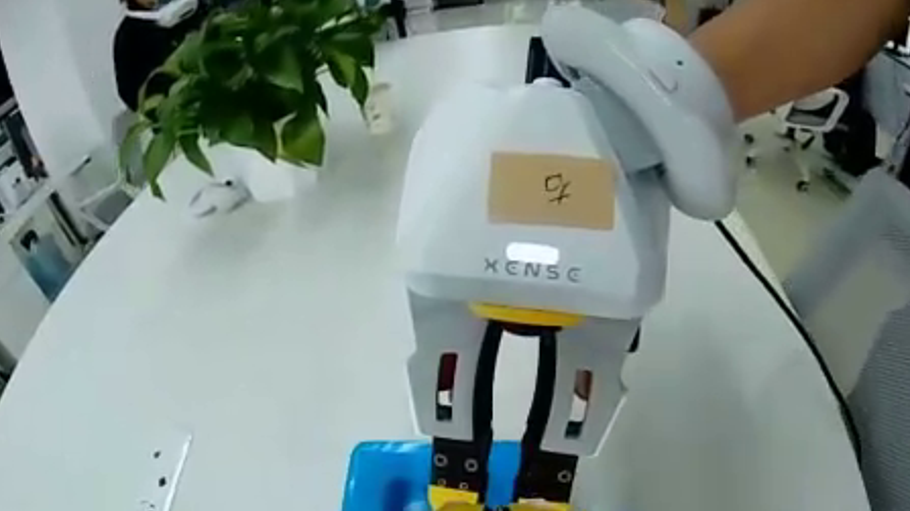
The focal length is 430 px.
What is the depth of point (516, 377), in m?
0.334
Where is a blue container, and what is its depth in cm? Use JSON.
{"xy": [387, 483], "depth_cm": 27.2}
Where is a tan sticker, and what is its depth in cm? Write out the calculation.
Location: (536, 188)
Opposite edges: (489, 186), (613, 194)
Size in pixels = sqrt((613 - 489)^2 + (194 - 186)^2) = 124 px
Actual size ≈ 2.6 cm
Depth = focal length * actual size / size in pixels = 430 * 2.6 / 124 = 9.0 cm
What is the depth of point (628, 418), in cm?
29.9
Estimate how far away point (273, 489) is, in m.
0.280
